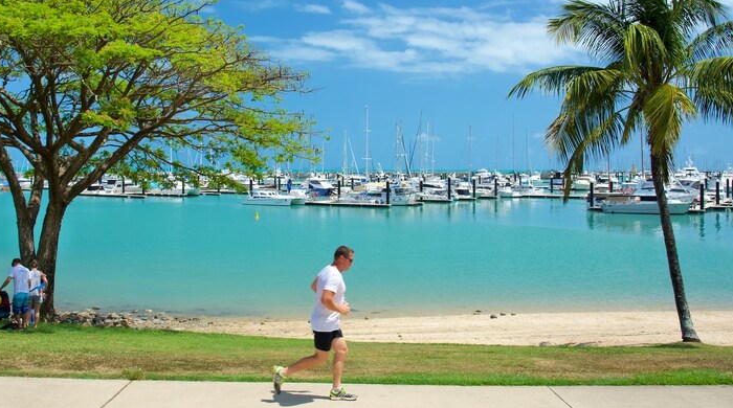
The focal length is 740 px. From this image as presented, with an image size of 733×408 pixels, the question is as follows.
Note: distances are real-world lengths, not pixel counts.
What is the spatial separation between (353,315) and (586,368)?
54.4ft

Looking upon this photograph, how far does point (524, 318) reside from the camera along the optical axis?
24.9m

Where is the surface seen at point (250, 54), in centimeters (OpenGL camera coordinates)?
(-272, 350, -1717)

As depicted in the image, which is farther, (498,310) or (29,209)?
(498,310)

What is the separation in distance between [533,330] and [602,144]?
6.88 m

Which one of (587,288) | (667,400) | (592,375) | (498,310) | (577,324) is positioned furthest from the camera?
(587,288)

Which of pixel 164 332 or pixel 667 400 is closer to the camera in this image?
pixel 667 400

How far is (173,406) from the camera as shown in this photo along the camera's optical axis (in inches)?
298

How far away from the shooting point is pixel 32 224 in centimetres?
1757

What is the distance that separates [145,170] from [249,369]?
36.9 ft

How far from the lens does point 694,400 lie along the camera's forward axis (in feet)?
27.3

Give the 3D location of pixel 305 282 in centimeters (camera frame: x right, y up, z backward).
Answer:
(-281, -359, -3385)

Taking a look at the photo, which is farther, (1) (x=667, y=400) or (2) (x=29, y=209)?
(2) (x=29, y=209)

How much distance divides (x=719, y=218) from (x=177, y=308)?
225 ft

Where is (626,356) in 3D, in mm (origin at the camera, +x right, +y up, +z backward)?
(4036, -2367, -12009)

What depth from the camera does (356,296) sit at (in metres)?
30.9

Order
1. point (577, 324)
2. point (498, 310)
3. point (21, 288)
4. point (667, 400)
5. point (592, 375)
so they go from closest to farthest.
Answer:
point (667, 400)
point (592, 375)
point (21, 288)
point (577, 324)
point (498, 310)

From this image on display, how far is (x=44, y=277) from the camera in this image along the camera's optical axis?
644 inches

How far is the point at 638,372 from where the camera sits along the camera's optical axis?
9923 millimetres

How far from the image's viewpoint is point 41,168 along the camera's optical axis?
18.1m

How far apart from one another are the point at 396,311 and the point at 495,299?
197 inches

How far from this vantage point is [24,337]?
13225 mm

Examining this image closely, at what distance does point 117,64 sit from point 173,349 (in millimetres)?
7267
